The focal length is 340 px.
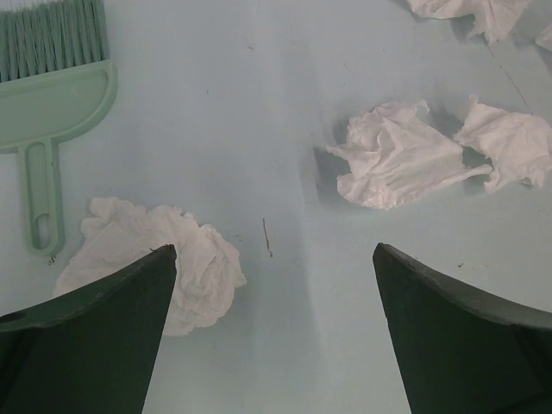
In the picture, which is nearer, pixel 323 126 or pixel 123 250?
pixel 123 250

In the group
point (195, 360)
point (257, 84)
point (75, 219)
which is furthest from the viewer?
point (257, 84)

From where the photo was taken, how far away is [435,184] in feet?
0.670

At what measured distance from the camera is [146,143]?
23.2 centimetres

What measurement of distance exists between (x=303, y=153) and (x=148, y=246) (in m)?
0.117

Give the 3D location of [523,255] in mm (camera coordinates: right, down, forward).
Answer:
(153, 29, 208)

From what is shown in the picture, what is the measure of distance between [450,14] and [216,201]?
22.4cm

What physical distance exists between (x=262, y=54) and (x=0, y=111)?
0.627 feet

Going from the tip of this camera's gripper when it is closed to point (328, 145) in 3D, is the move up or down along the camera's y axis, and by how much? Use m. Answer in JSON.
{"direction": "up", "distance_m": 0.060}

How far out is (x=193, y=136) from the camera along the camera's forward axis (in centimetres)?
23.3

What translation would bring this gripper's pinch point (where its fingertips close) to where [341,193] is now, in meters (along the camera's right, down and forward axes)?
(0.039, -0.027, 0.051)

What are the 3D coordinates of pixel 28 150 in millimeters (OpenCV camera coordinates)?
(-172, -41, 230)

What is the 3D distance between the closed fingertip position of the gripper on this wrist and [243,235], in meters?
0.068

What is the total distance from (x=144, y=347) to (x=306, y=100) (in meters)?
0.188

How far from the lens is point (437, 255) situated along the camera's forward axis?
0.209 metres

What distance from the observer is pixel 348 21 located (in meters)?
0.256

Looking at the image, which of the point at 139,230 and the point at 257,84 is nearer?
the point at 139,230

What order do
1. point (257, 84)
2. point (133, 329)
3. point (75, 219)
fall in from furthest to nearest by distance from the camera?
point (257, 84), point (75, 219), point (133, 329)

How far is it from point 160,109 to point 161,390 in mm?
182

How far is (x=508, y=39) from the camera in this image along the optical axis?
0.250 metres

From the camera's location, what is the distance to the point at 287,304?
0.666 ft

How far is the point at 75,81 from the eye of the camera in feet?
0.789

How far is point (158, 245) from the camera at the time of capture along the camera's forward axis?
0.211 meters

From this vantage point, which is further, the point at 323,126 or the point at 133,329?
the point at 323,126

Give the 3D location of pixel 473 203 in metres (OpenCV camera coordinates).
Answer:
(0.127, -0.004, 0.217)

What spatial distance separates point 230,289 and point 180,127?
117 millimetres

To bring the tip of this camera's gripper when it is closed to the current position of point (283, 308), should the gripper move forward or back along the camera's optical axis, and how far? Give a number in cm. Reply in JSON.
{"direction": "forward", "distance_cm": 5.3}
